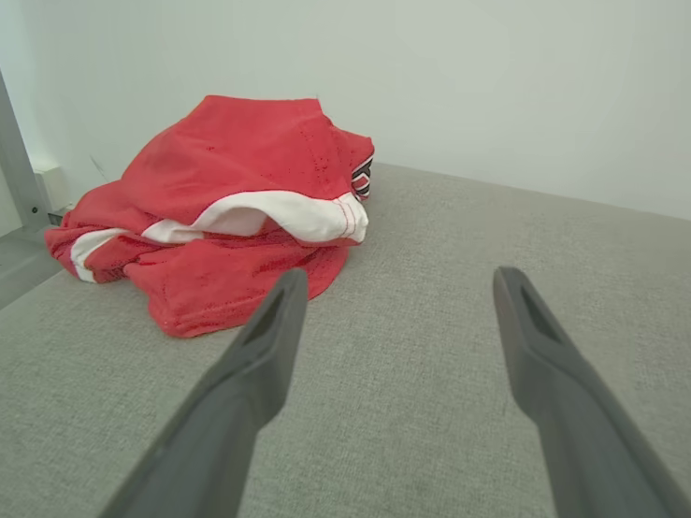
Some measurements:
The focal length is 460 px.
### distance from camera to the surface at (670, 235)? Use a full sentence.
Relative to the camera, the surface at (670, 235) sits at a depth of 401 mm.

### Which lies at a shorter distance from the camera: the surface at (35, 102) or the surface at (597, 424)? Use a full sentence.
Of the surface at (35, 102) and the surface at (597, 424), the one in front from the camera's view is the surface at (597, 424).

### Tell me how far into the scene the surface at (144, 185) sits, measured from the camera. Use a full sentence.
The distance between the lens and the surface at (144, 185) is 325 mm.

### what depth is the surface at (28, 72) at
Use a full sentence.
The surface at (28, 72) appears at a camera distance of 898 mm.

